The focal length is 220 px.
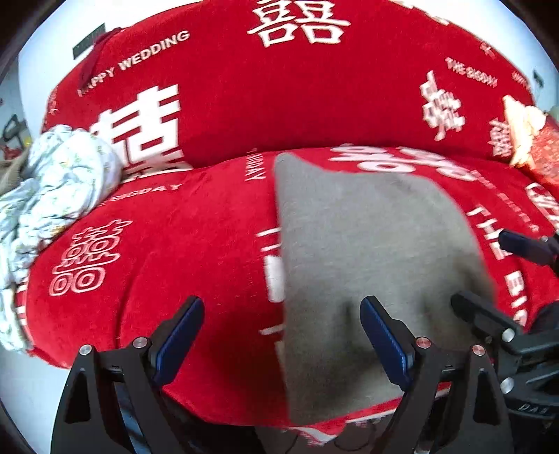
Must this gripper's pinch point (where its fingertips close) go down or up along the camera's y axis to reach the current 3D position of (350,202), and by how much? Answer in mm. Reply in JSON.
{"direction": "up", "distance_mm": 68}

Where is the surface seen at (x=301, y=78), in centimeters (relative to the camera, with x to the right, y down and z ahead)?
(4.6, -37.0, 39.6)

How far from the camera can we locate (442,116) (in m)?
0.411

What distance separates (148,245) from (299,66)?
0.489 m

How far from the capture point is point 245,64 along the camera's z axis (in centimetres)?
38.8

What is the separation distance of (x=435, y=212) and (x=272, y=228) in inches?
7.34

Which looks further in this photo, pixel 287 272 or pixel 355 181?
pixel 355 181

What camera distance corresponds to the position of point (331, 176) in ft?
0.734

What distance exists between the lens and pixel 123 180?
1.682ft

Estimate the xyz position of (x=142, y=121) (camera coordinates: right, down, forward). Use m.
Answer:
(-0.386, -0.327, 0.440)

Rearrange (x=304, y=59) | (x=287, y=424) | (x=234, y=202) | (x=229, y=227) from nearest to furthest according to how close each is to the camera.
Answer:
(x=287, y=424), (x=229, y=227), (x=234, y=202), (x=304, y=59)

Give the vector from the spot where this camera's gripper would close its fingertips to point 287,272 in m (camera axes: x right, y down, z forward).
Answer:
(0.004, -0.011, 0.025)

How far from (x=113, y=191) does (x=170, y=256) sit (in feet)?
1.301

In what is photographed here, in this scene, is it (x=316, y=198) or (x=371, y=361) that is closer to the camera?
(x=371, y=361)

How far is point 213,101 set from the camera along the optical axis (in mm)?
432

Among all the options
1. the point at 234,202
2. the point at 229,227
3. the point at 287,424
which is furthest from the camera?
the point at 234,202

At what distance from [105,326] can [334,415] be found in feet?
0.906

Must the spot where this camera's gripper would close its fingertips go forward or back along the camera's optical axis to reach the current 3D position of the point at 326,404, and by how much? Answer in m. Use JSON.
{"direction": "back", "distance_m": 0.020}

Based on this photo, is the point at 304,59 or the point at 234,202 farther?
the point at 304,59

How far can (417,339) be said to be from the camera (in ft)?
0.225

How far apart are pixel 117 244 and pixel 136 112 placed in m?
0.417

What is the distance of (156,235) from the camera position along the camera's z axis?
306 millimetres

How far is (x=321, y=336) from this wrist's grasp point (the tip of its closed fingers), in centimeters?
3.8

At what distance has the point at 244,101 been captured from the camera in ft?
1.407

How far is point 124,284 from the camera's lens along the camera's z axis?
0.236 meters

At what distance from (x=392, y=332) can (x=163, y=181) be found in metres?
0.567

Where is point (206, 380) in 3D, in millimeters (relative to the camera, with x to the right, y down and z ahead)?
(-67, 127, 154)
